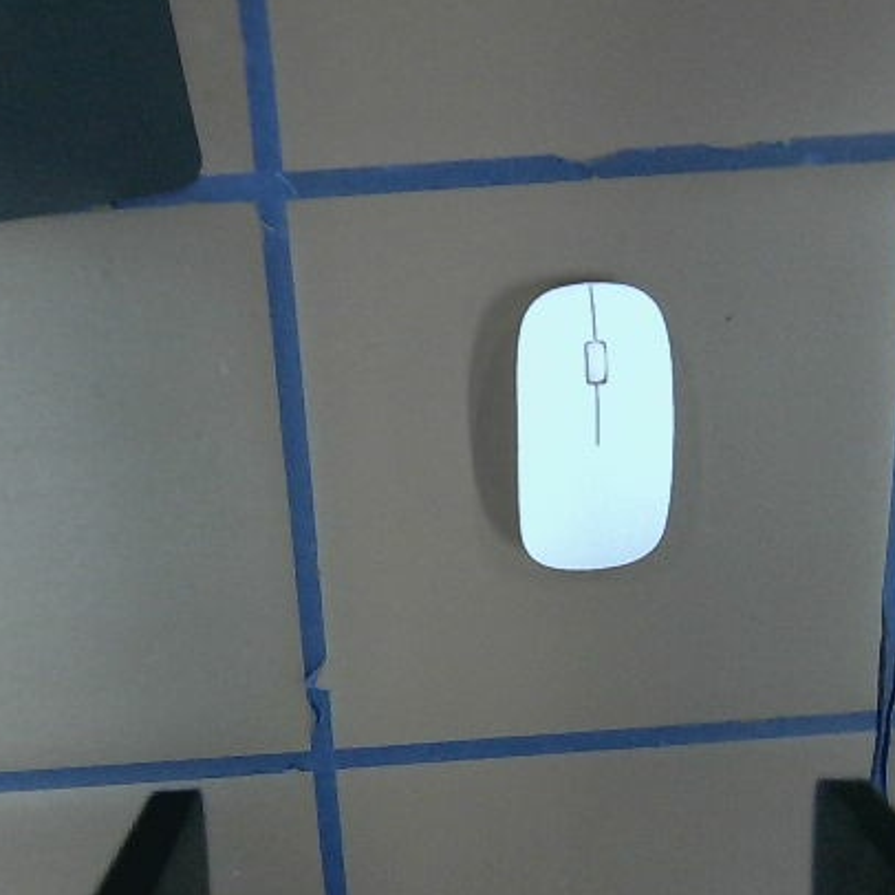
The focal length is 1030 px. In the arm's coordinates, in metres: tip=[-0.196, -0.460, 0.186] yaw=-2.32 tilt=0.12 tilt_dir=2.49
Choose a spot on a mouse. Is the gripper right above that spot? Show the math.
Mouse: at (591, 342)
Going straight down, the gripper lands at: (452, 456)
Error right in the picture ≈ 0.049 m
Error up in the picture ≈ 0.041 m
Picture right, in the arm's axes = (cos(yaw), sin(yaw)) = (cos(-2.32), sin(-2.32)) = (-0.681, -0.732)
Picture up, in the arm's axes = (-sin(yaw), cos(yaw)) = (0.732, -0.681)
Move = error right × picture right + error up × picture up = 0.049 × (-0.681, -0.732) + 0.041 × (0.732, -0.681) = (-0.003, -0.064) m
Target = tip + move = (-0.196, -0.460) + (-0.003, -0.064) = (-0.199, -0.524) m
Distance to move = √((-0.003)² + (-0.064)²) = 0.064 m
Lined up (within 0.02 m)? 0.064 ≥ 0.02, so no
